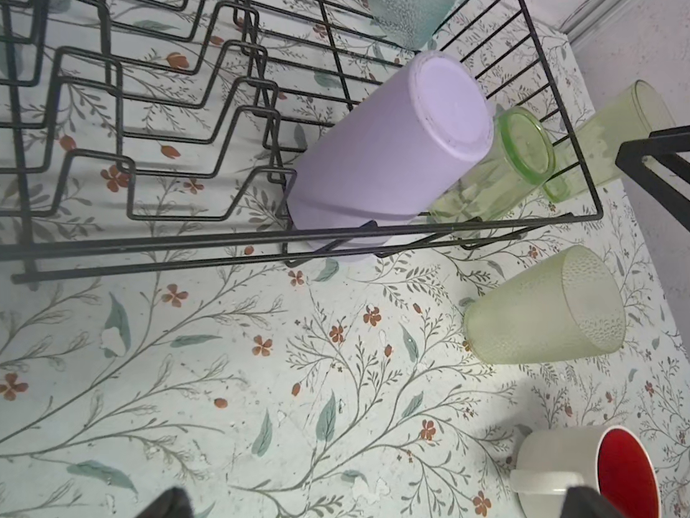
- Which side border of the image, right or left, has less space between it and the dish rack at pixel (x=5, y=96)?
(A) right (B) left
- (B)
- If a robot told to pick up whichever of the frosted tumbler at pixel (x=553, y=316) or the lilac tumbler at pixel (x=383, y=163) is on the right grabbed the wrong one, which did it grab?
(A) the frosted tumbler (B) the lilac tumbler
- (B)
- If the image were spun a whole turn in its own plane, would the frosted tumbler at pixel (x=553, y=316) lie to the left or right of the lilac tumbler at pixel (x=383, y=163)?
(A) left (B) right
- (B)
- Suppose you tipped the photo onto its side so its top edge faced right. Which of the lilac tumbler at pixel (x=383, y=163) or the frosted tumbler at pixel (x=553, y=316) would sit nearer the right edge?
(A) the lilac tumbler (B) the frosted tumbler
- (A)
